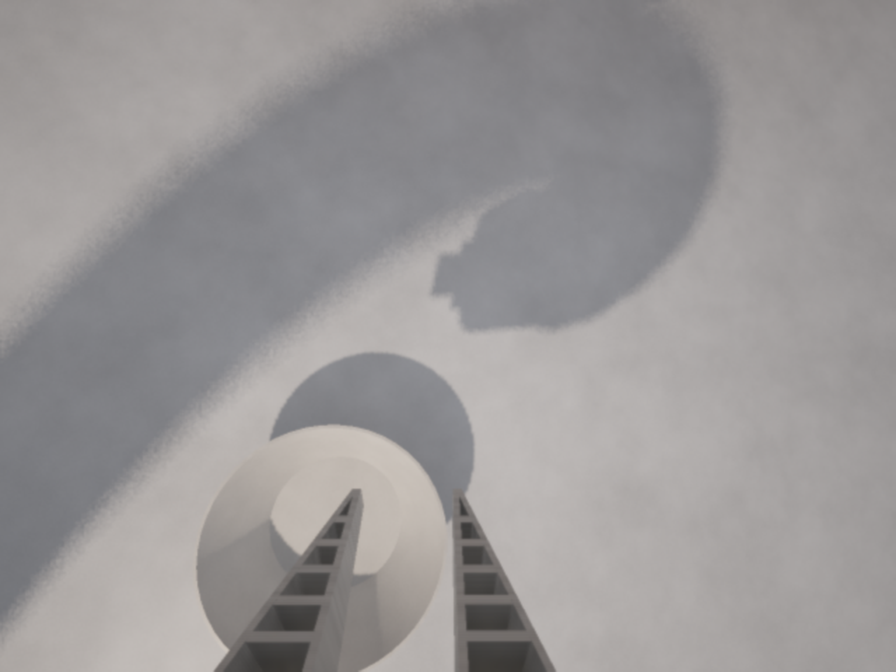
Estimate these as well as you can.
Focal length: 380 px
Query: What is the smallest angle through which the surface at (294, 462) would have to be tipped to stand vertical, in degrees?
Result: 32
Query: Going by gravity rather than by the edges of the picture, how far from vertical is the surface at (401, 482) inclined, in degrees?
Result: 32
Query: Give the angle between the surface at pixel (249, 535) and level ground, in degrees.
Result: 58
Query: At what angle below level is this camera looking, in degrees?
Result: 79
